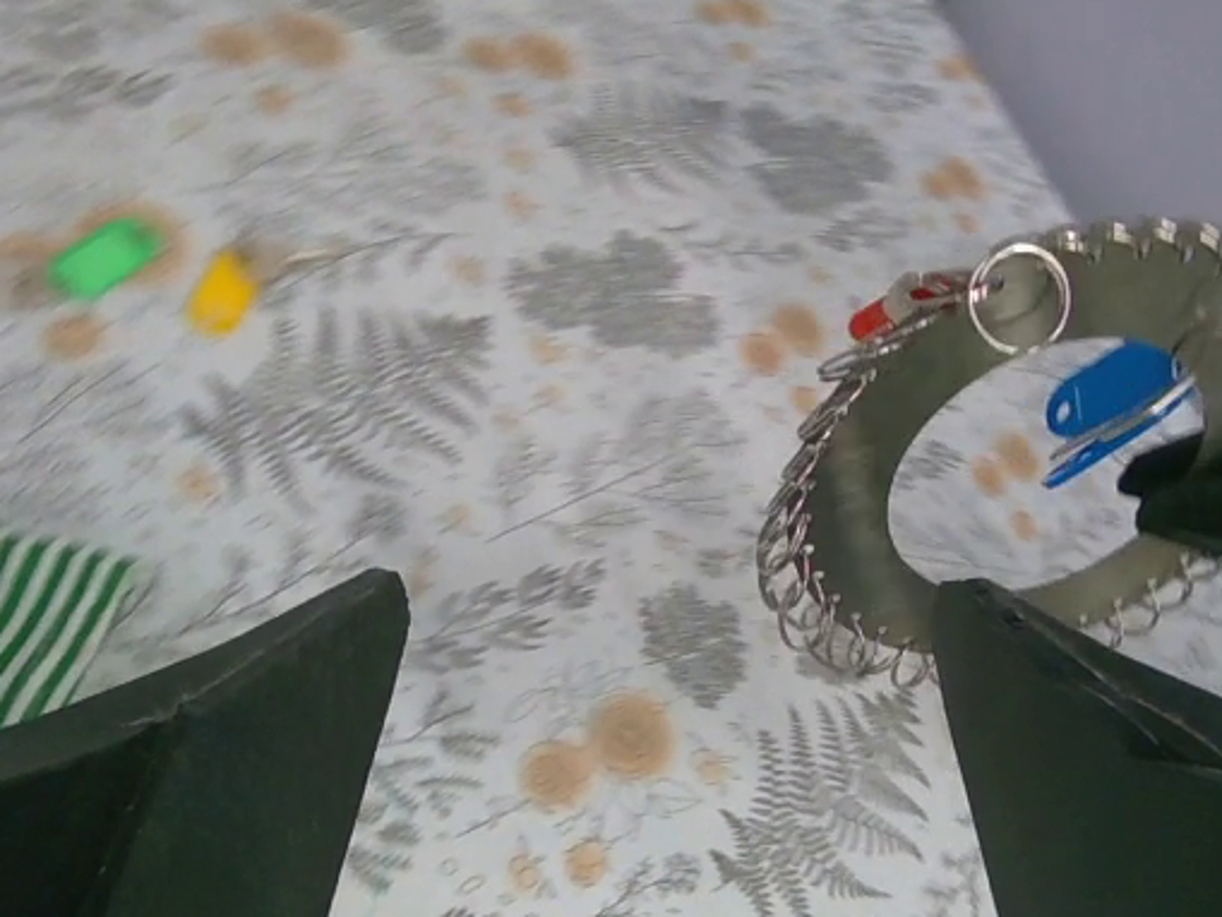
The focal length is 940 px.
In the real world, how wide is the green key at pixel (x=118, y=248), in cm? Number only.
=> 2.5
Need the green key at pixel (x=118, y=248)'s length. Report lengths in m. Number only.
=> 0.048
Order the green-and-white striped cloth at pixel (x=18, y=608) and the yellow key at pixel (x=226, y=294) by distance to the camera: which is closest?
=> green-and-white striped cloth
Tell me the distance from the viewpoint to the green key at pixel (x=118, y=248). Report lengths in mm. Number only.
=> 405
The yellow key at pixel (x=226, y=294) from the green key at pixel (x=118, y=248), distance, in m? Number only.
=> 0.046
